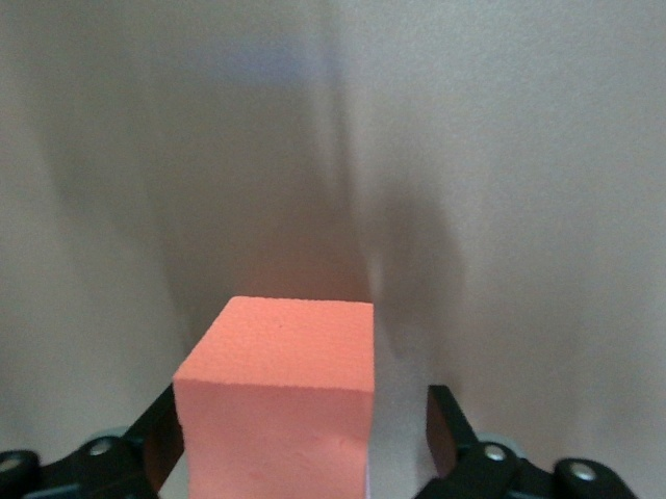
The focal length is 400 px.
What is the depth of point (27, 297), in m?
0.177
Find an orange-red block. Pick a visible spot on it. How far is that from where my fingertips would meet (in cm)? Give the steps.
Where the fingertips would meet: at (310, 406), depth ≈ 16.4 cm
Orange-red block: at (274, 389), depth ≈ 11.3 cm
Ahead = object depth − fingertip depth = 11.3 − 16.4 = -5.1 cm
Right of the fingertips ≈ -0.7 cm
Down from the fingertips ≈ -2.4 cm
Total distance = √(ahead² + right² + down²) = √((-5.1)² + (-0.7)² + (-2.4)²) = 5.7 cm
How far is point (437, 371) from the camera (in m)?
0.174
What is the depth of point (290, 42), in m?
0.137
